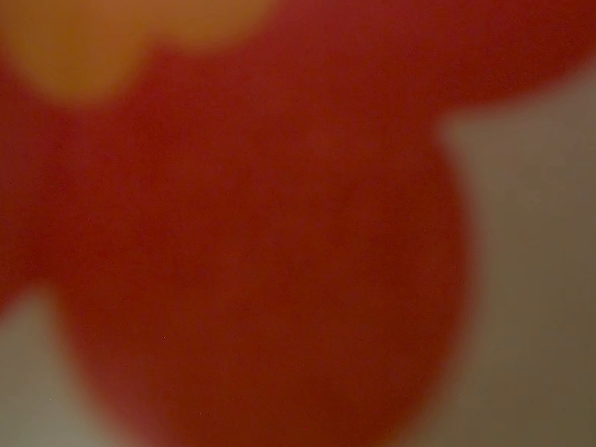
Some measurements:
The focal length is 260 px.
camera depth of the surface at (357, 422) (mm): 30
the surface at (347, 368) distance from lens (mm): 24
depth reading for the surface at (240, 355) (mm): 24
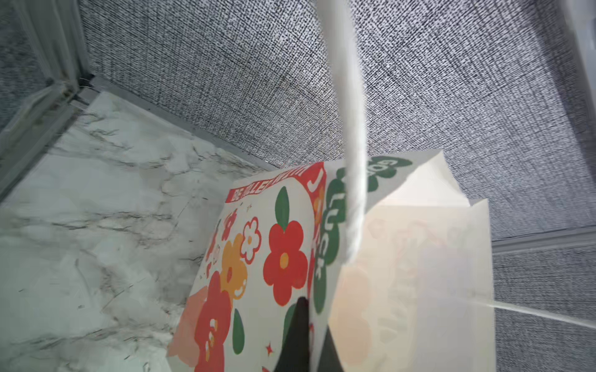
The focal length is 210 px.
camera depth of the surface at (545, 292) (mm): 640
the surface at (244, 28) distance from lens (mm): 288
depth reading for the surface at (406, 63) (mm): 306
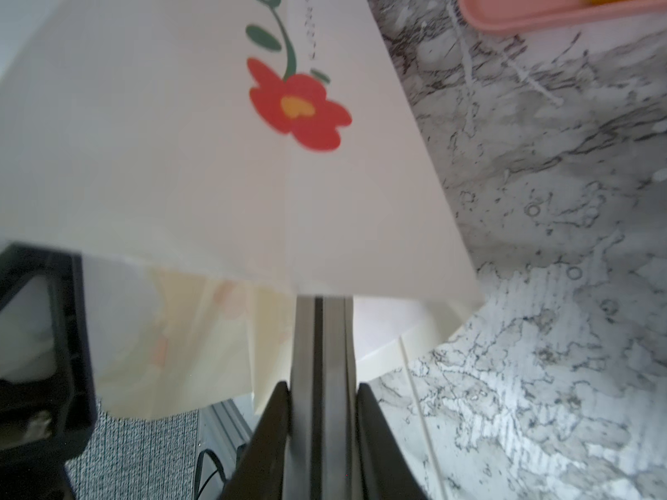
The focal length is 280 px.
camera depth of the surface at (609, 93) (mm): 116
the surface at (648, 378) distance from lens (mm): 109
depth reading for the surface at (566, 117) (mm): 127
